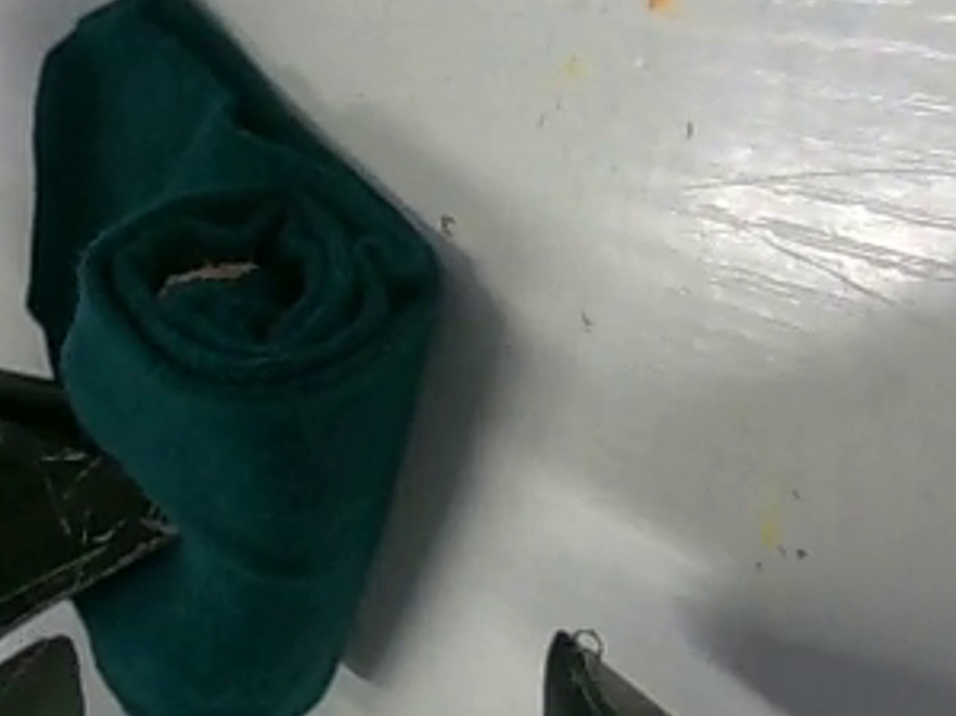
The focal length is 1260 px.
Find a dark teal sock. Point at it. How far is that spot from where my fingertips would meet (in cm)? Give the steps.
Where the fingertips would meet: at (306, 674), depth ~ 14.9 cm
Dark teal sock: at (231, 298), depth ~ 16.4 cm
Forward = object depth - fingertip depth = 16.4 - 14.9 = 1.5 cm
Right of the fingertips ~ -1.0 cm
Down from the fingertips ~ -4.7 cm
Total distance = sqrt(forward**2 + right**2 + down**2) = sqrt(1.5**2 + (-1.0)**2 + (-4.7)**2) = 5.0 cm
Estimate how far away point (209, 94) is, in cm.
18.2
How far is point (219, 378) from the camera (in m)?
0.155
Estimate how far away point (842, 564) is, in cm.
13.3
